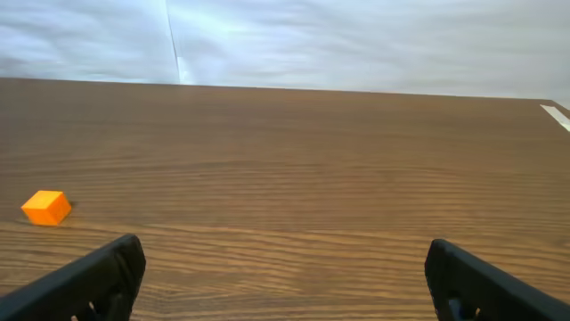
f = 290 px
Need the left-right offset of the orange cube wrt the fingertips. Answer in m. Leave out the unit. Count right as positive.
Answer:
-0.250
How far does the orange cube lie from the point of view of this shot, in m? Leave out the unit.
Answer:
0.301
